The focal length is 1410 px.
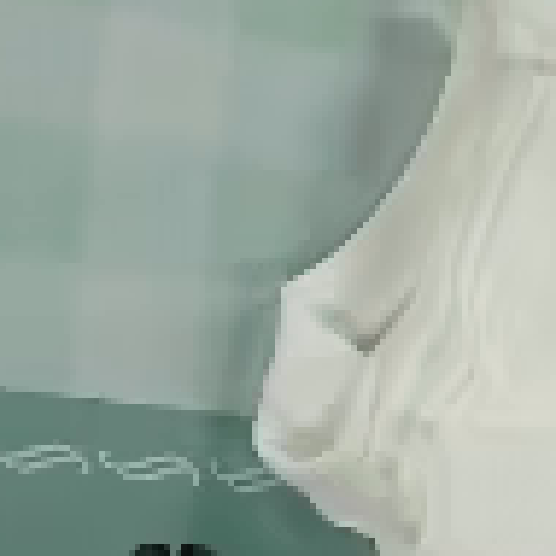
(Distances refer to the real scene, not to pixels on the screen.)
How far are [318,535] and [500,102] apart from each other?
0.15 meters

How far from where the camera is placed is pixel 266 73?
0.44 meters

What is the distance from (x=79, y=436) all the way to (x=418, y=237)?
12.3 cm

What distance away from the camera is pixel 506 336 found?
44.0 cm

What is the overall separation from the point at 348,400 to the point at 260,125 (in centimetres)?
8.9

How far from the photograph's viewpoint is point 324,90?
44.5 centimetres

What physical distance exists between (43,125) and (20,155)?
11 millimetres

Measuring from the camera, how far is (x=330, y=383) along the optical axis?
0.43 m

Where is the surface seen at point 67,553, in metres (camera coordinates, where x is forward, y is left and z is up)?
(0.402, 0.061, -0.080)

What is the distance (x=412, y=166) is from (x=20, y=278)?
12.9 centimetres

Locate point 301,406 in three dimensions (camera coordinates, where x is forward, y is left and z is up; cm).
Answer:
(42.6, -0.7, -3.9)

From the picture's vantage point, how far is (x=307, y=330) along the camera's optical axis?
1.411 ft

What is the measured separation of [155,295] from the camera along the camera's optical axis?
1.378 feet

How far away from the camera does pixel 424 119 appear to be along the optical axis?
45.6 cm

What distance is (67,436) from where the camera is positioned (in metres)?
0.41

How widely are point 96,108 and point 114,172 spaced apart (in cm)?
2.0

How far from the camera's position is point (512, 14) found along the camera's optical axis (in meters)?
0.46

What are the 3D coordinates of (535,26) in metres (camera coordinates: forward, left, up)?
(0.464, -0.082, 0.080)
